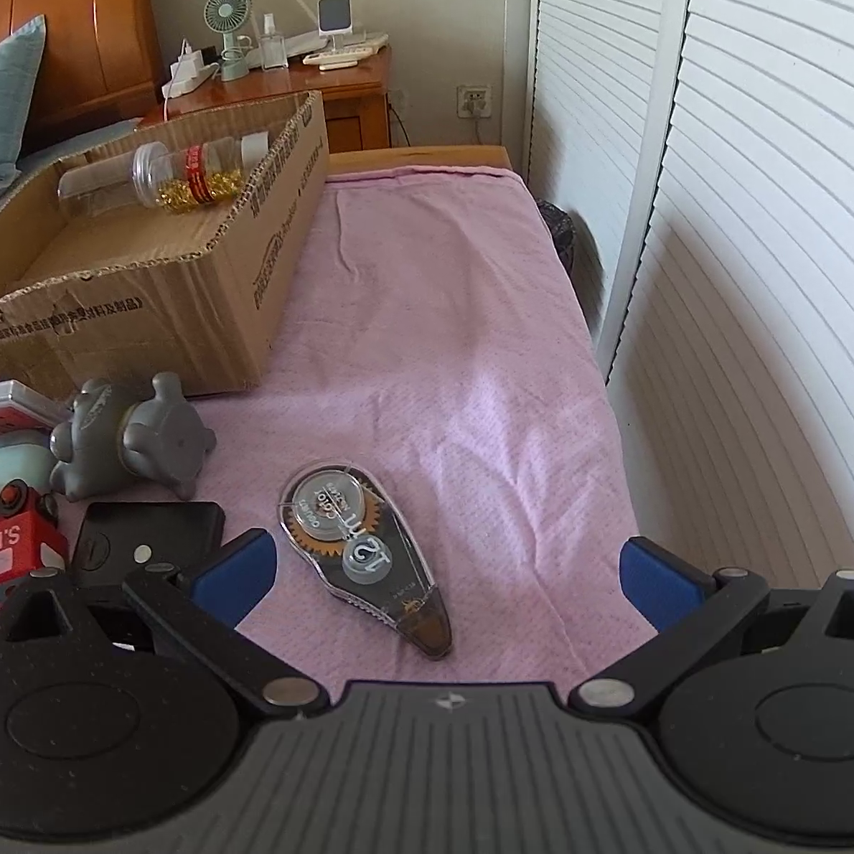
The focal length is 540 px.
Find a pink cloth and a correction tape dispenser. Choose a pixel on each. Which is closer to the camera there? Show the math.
Pink cloth: pixel (468, 352), depth ≈ 25.1 cm
Correction tape dispenser: pixel (364, 553), depth ≈ 18.0 cm
Comparison: 18.0 < 25.1
Answer: correction tape dispenser
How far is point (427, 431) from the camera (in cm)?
22.2
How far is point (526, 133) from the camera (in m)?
1.191
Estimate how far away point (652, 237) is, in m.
0.547
